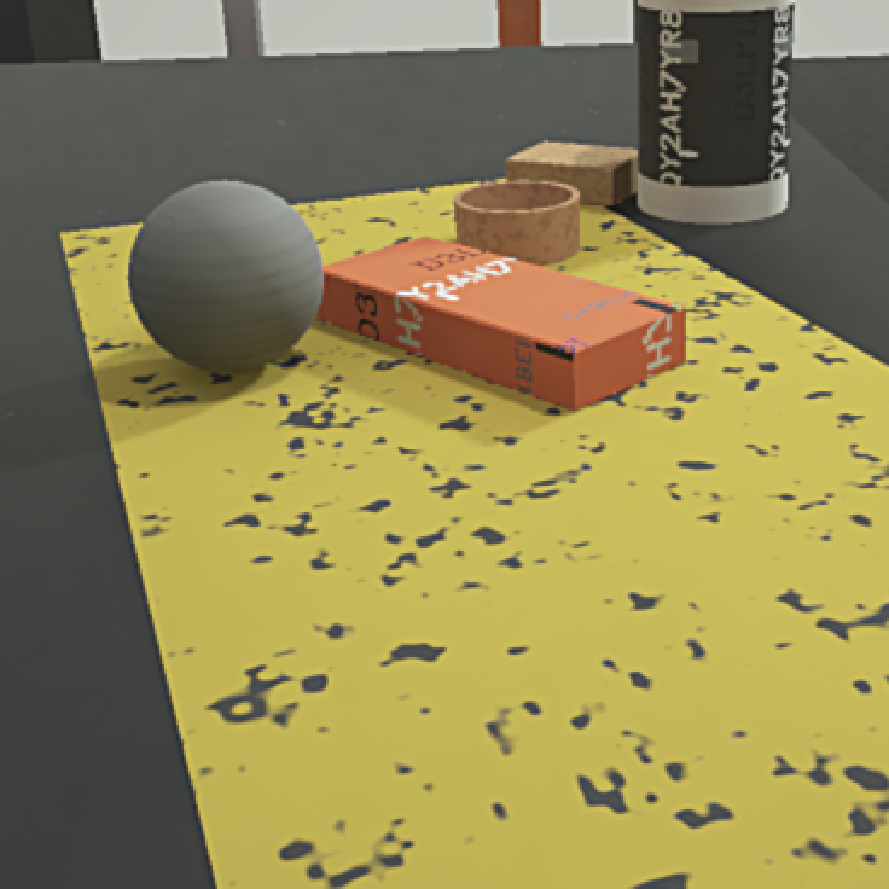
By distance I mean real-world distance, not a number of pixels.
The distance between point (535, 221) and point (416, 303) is 10 cm.
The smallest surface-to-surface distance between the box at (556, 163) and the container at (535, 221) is 5 cm.
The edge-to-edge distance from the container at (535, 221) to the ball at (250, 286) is 9 cm.
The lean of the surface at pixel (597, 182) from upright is 1°.
